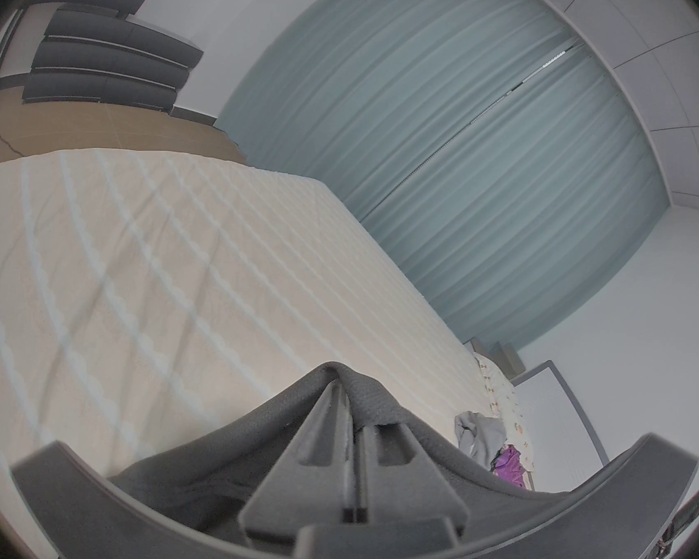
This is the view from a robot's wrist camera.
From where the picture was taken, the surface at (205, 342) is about 9.2 in away.
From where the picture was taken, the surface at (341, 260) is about 27.1 in away.
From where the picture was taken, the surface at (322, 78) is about 46.1 in away.
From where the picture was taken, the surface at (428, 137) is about 45.6 in away.
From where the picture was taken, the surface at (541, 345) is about 52.2 in away.
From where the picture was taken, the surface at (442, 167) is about 47.4 in away.
